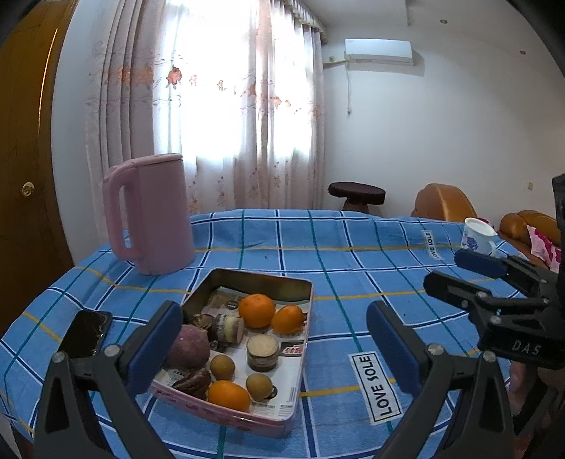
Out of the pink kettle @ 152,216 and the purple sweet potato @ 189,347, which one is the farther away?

pink kettle

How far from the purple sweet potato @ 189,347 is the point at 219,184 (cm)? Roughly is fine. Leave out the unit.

120

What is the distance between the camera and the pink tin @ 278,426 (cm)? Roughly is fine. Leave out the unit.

12

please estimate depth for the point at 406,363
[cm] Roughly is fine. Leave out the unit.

6

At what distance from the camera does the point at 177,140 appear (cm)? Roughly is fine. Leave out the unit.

94

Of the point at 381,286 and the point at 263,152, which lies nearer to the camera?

point at 381,286

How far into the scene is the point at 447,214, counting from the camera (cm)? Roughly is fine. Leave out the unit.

115

